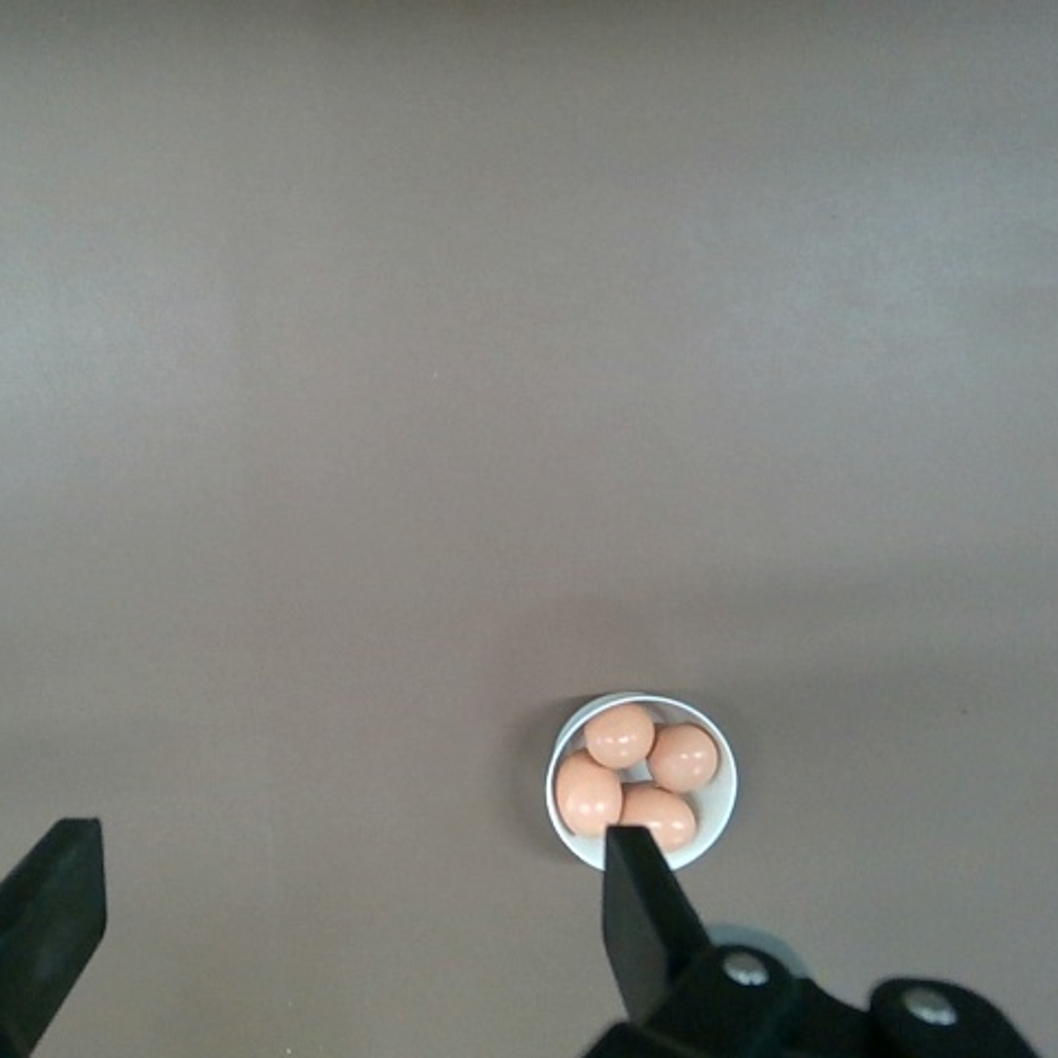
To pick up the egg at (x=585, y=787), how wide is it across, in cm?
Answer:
4.0 centimeters
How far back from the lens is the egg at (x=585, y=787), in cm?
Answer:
52.5 centimeters
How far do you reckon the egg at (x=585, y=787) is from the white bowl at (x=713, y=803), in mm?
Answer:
84 millimeters
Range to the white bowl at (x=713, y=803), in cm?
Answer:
53.4 centimeters
